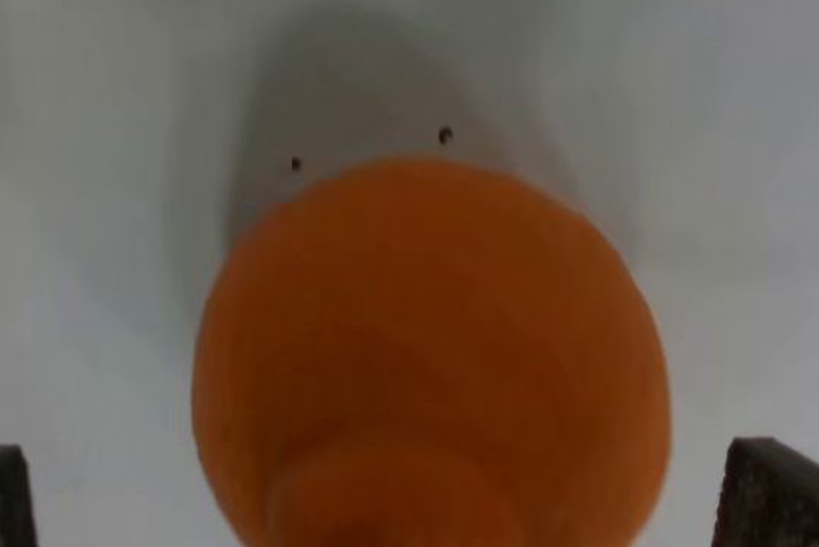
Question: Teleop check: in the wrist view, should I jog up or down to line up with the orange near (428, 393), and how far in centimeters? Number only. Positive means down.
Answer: -1.0

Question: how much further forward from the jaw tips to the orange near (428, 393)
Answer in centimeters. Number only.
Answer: 1.4

